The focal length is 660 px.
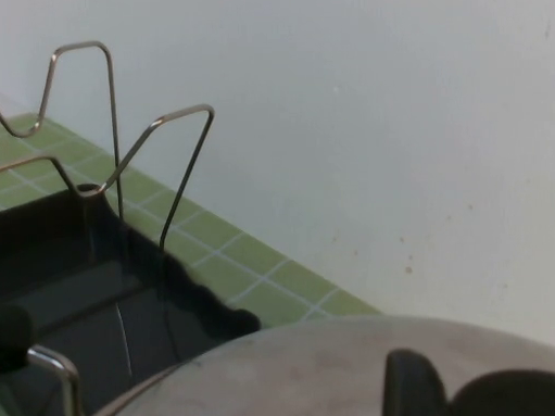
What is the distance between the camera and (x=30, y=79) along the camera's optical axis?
69.4 centimetres

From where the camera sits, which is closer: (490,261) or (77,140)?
(490,261)

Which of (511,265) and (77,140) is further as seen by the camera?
(77,140)

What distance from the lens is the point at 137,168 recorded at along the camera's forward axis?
613 mm

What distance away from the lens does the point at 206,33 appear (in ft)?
1.67

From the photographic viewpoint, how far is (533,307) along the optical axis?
41.6 cm

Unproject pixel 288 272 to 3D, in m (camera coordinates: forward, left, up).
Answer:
(0.498, -0.008, -0.049)

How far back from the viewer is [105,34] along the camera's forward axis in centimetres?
59.4

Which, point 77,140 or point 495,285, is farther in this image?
point 77,140

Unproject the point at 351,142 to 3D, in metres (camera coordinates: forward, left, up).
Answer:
(0.450, -0.050, 0.044)

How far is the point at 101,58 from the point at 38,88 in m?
0.11

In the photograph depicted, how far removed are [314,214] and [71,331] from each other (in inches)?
7.65

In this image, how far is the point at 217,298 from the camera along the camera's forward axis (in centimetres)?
45.6

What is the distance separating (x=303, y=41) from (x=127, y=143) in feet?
0.82

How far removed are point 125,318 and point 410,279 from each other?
19.9cm

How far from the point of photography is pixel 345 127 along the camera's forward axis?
0.45m

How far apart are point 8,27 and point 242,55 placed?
32.2cm

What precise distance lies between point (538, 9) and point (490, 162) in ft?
0.30

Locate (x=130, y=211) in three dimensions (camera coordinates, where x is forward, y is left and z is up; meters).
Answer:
(0.548, 0.122, -0.003)

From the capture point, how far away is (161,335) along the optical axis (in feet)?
1.40

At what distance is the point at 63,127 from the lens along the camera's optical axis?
0.67 metres
